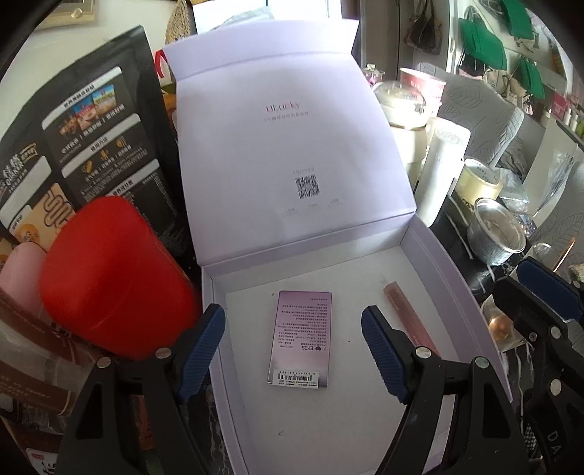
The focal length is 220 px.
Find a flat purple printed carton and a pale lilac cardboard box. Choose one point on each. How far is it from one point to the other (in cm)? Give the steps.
Flat purple printed carton: pixel (301, 340), depth ≈ 18.2 cm
Pale lilac cardboard box: pixel (453, 278), depth ≈ 16.9 cm
Offset in the image plane ≈ 15.2 cm
Depth offset = 18.2 - 16.9 = 1.3 cm
Distance = sqrt(offset in the image plane^2 + depth offset^2) = sqrt(15.2^2 + 1.3^2) = 15.3 cm
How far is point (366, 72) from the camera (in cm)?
45.0
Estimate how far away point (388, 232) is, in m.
0.22
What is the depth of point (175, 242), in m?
0.22
